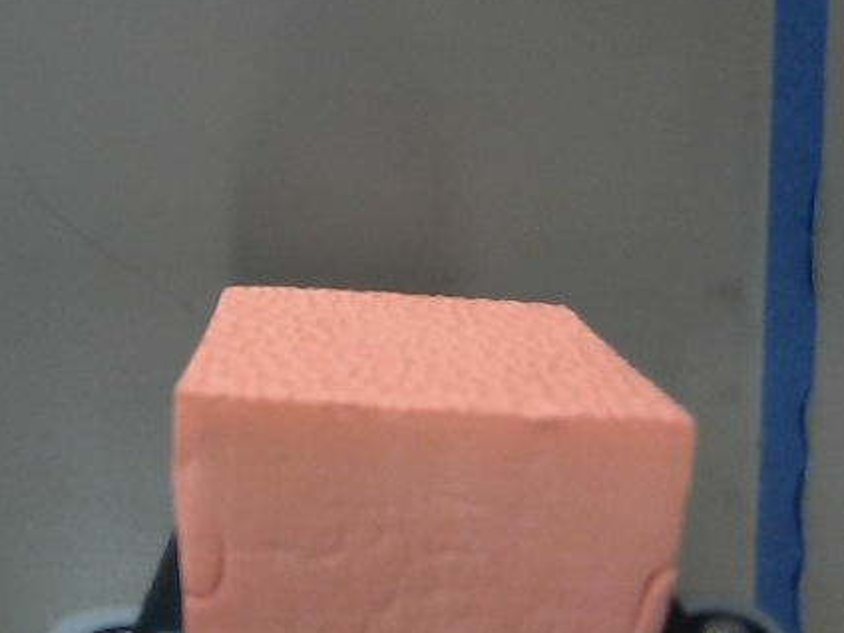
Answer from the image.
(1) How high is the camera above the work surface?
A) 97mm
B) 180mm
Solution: B
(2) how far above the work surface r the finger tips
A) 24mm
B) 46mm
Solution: A
